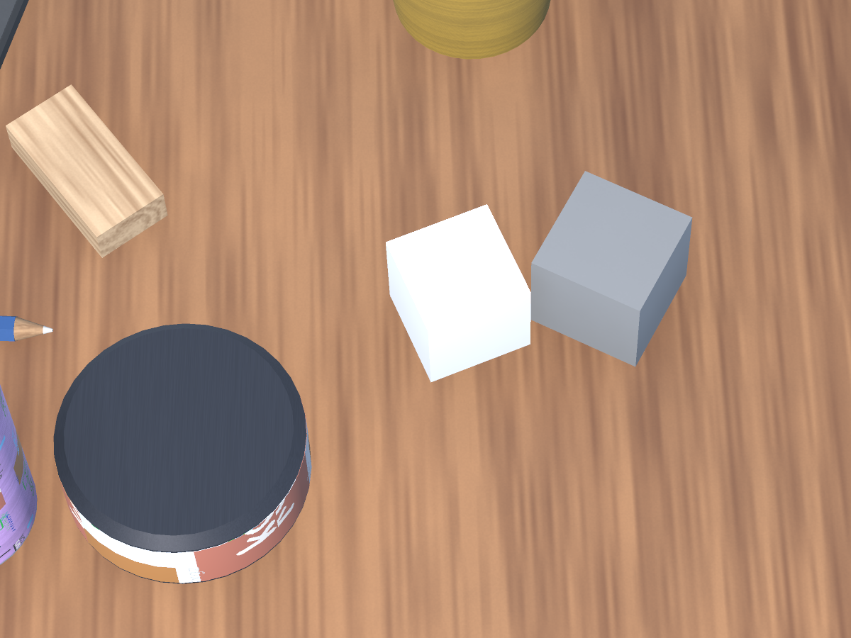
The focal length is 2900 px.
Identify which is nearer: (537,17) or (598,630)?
(598,630)

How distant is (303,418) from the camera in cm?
97.2

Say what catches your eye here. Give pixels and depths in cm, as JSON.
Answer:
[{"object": "can", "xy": [183, 453], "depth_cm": 96.4}, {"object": "block", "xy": [86, 171], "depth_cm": 104.0}]

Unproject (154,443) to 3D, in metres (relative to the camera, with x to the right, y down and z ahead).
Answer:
(-0.090, 0.041, 0.966)

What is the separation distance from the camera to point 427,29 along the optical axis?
106.4 cm

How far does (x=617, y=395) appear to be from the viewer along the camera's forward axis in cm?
100.9

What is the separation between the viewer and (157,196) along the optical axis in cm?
103.4

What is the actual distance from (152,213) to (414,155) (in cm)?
9.8

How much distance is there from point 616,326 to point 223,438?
141mm

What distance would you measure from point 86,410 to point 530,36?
231mm

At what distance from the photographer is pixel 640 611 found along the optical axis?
0.970 metres

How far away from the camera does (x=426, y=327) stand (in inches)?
38.59

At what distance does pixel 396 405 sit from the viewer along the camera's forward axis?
1.009m

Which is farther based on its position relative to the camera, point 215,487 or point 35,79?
point 35,79

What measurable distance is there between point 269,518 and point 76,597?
0.074 meters

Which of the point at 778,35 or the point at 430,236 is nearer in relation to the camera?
the point at 430,236

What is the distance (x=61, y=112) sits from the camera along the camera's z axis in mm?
1052

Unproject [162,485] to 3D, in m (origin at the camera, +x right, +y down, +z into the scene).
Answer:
(-0.087, 0.055, 0.958)
